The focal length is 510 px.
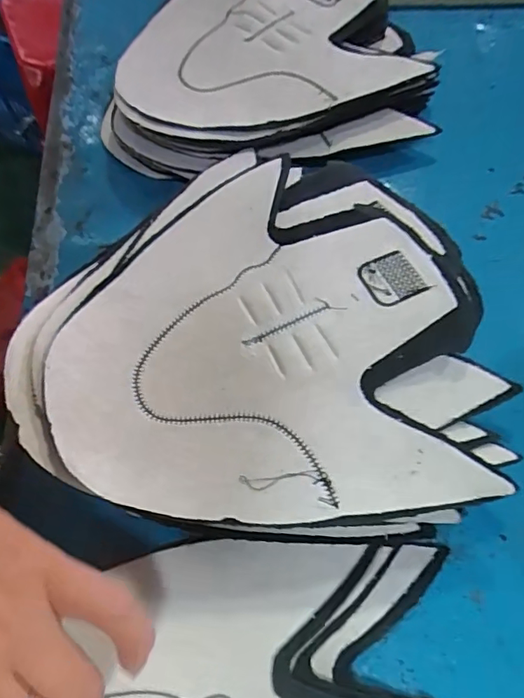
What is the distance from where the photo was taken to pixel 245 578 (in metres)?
0.225

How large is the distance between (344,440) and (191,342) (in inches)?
3.37

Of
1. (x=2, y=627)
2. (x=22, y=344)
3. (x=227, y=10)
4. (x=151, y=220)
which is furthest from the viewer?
(x=227, y=10)

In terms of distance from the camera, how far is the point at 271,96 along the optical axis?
33.4cm

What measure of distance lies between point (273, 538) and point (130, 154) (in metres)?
0.272

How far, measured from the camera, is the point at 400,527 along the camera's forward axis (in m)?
0.226

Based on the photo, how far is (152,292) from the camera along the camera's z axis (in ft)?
0.858

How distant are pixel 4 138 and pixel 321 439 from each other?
1625 mm

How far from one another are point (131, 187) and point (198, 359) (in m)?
0.172

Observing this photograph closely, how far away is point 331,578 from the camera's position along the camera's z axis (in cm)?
22.4

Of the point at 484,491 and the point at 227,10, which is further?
the point at 227,10

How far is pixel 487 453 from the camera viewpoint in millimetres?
229

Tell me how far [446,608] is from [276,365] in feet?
0.424

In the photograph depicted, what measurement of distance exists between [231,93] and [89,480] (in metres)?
0.262

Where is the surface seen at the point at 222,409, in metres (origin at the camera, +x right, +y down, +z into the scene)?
(-0.018, 0.028, 0.229)

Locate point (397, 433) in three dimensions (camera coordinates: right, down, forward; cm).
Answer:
(5.9, 3.8, 22.7)

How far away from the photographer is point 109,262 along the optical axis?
277 millimetres

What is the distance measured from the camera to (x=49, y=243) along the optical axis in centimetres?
32.8

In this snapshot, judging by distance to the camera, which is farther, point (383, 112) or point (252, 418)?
point (383, 112)

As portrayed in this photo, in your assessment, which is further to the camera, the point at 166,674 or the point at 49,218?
the point at 49,218

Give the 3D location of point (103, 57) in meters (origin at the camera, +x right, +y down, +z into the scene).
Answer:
(-0.131, -0.242, 0.417)

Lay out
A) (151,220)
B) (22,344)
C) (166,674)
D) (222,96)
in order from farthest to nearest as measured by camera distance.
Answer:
(222,96) > (151,220) > (22,344) > (166,674)

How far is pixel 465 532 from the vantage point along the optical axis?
23.9 centimetres
